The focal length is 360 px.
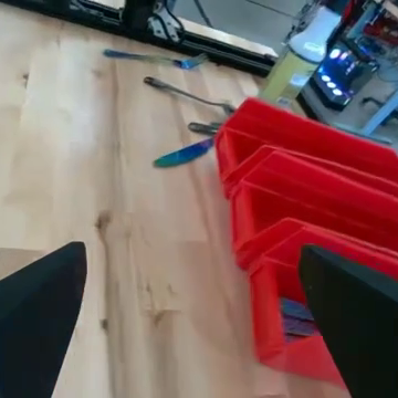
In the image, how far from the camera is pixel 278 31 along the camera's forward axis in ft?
14.05

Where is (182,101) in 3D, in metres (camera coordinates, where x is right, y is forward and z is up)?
(-0.028, 0.596, 0.163)

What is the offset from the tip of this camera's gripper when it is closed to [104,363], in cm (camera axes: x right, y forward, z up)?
(-7.4, 16.9, -11.2)

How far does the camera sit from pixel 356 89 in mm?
3602

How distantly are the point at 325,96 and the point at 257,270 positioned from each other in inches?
141.09

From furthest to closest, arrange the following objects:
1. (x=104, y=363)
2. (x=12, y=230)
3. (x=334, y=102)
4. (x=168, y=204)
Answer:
(x=334, y=102) → (x=168, y=204) → (x=12, y=230) → (x=104, y=363)

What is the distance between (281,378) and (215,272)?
116mm

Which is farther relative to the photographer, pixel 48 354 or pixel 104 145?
pixel 104 145

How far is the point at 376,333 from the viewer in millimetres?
79

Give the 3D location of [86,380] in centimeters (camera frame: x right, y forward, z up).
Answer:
(-8.5, 26.4, -13.8)

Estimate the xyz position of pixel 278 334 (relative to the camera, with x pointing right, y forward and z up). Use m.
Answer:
(0.067, 0.316, -0.116)

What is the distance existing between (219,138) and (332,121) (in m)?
3.15

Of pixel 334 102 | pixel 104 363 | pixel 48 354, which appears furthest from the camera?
pixel 334 102

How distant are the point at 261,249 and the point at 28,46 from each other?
0.45 metres

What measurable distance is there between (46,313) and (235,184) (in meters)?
0.38

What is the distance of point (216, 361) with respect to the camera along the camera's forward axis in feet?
1.05

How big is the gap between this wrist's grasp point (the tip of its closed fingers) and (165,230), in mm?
290

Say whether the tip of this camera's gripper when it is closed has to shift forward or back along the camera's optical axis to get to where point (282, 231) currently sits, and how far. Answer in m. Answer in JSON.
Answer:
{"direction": "forward", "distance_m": 0.233}

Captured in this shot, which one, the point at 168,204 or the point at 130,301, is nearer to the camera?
the point at 130,301

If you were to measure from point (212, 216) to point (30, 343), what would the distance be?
380mm

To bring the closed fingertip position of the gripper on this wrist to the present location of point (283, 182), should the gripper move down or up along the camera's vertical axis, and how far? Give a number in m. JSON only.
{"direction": "up", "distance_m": 0.036}

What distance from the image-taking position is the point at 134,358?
292 millimetres

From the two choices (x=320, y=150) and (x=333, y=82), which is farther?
(x=333, y=82)

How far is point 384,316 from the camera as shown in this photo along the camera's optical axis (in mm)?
77

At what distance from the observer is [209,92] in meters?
0.65

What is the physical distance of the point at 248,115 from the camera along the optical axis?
0.48 meters

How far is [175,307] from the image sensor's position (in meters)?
0.34
